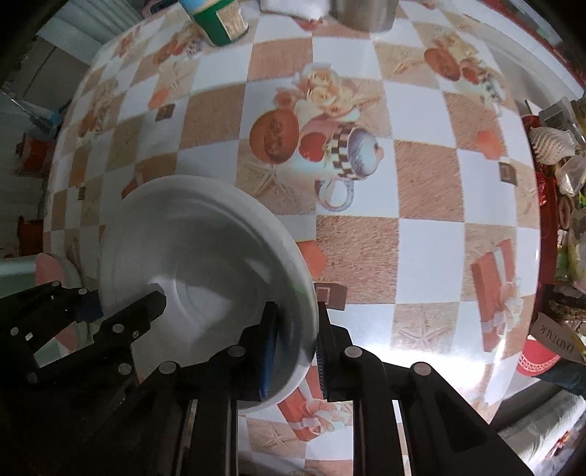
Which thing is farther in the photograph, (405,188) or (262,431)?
(262,431)

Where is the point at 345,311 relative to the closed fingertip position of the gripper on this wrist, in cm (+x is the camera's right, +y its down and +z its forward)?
(3.6, 0.9, 3.1)

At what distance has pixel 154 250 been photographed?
0.376 ft

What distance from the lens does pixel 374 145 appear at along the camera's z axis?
152mm

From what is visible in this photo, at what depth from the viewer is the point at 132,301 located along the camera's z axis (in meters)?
0.112

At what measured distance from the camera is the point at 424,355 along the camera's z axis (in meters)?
0.152

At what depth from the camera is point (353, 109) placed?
0.500ft

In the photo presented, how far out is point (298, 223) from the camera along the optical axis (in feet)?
0.530

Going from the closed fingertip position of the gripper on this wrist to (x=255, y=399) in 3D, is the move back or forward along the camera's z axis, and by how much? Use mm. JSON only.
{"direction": "back", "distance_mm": 66}

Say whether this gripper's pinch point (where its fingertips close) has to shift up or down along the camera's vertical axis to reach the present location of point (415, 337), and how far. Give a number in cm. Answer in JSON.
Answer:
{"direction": "down", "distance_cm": 3.4}

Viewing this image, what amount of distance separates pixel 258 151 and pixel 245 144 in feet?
0.045

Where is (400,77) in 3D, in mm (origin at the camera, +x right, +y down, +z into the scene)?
(96, -157, 144)

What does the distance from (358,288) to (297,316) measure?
0.077 metres

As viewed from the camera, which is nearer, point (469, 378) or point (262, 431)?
point (469, 378)

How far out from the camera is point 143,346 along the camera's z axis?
11.2cm

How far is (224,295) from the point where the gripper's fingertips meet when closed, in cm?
4.6

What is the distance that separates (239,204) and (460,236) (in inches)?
6.42

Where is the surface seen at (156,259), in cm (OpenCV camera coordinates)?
(-8.4, 0.6, 11.9)

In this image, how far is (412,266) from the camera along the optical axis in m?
0.152

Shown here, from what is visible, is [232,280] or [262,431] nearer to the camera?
[232,280]

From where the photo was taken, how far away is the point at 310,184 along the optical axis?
15.9 centimetres

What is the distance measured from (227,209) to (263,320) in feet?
0.165

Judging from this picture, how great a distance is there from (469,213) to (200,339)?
0.223 m

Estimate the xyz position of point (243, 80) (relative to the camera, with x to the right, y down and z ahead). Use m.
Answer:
(-0.049, -0.158, 0.163)

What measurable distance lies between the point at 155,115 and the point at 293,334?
9.75 inches
